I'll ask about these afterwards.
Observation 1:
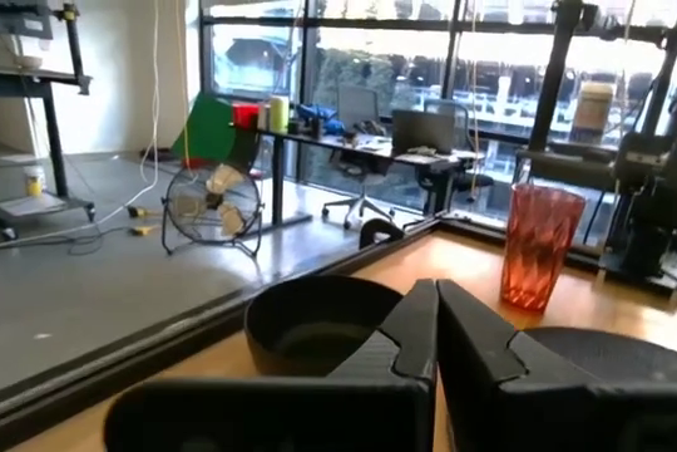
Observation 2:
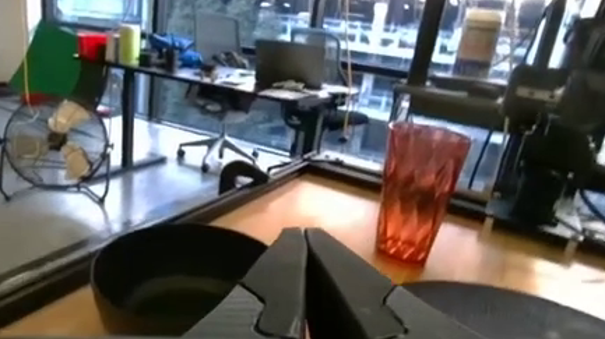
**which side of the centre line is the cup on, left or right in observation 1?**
right

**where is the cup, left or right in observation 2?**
right

